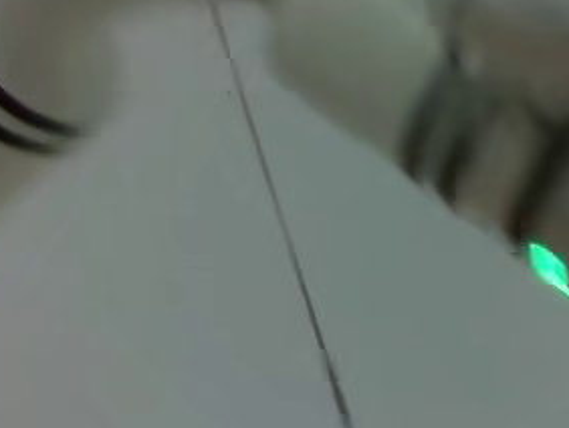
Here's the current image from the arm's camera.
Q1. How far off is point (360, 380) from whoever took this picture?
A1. roughly 82 centimeters

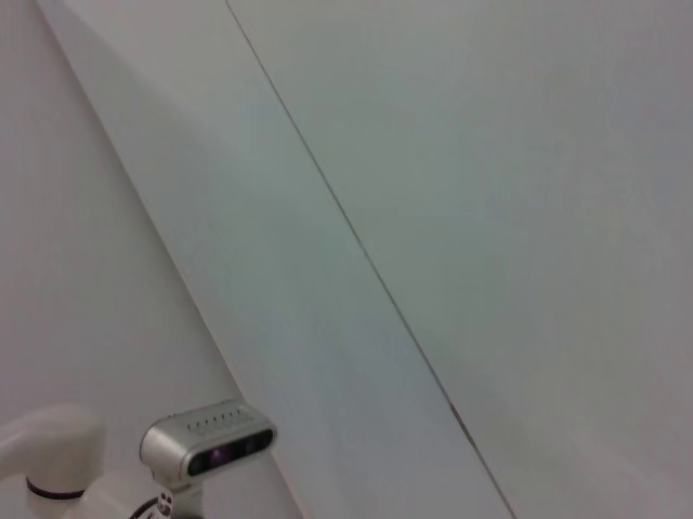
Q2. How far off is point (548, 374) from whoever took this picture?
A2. roughly 51 centimeters

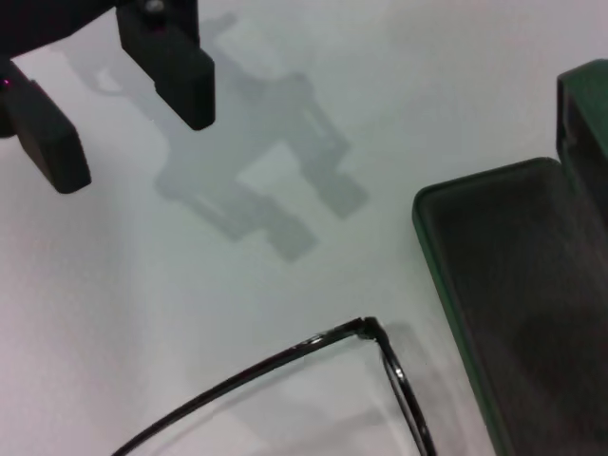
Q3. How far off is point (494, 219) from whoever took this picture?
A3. roughly 25 centimeters

